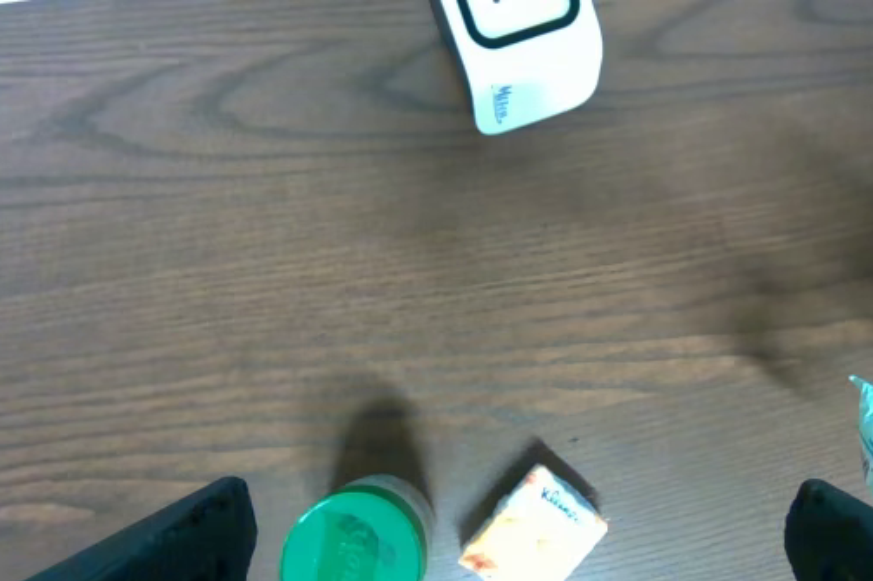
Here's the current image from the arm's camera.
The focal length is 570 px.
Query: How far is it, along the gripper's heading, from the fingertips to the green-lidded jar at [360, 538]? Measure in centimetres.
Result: 11.5 centimetres.
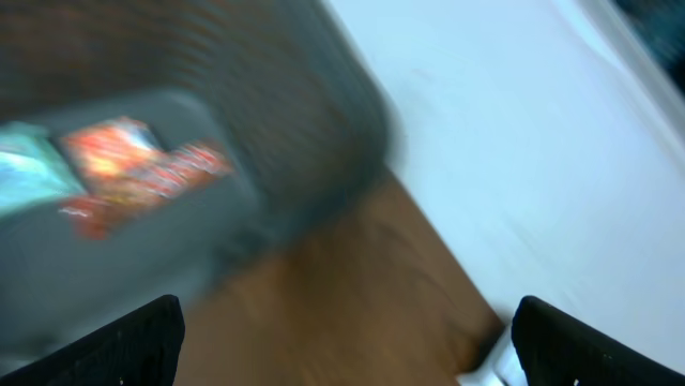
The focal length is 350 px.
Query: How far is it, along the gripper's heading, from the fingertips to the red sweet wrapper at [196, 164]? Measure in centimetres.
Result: 33.8 centimetres.
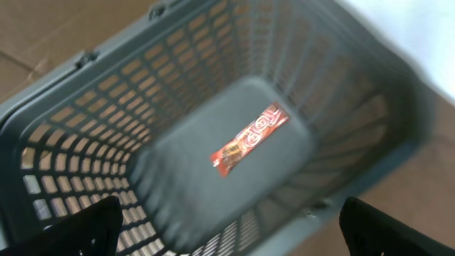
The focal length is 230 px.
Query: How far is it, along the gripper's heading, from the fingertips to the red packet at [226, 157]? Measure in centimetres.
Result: 32.0 centimetres.
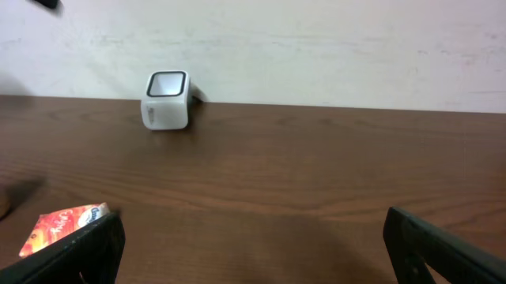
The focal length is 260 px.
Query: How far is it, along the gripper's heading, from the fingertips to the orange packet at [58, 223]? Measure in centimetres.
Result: 13.7 centimetres.
